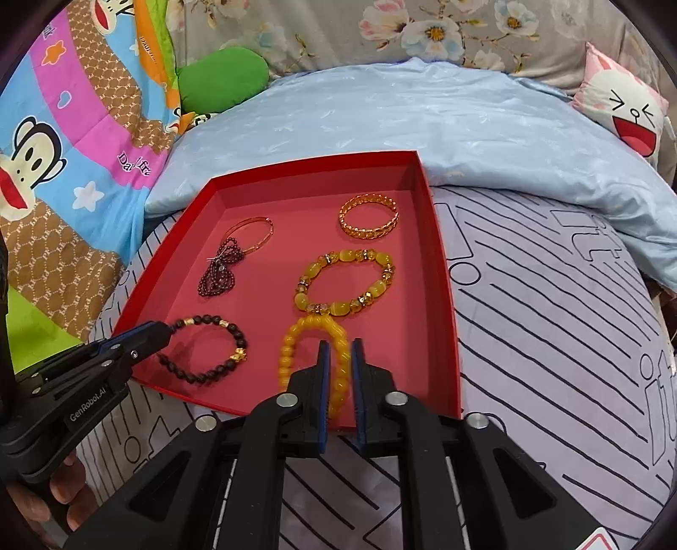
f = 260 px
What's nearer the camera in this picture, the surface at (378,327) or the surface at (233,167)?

surface at (378,327)

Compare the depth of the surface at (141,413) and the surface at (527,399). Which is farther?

surface at (141,413)

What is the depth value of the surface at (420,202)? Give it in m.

0.210

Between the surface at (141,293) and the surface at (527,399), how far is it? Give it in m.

0.302

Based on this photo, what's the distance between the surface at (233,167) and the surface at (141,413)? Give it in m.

0.305

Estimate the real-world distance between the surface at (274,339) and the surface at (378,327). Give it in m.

0.074

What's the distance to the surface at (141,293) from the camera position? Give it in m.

0.181

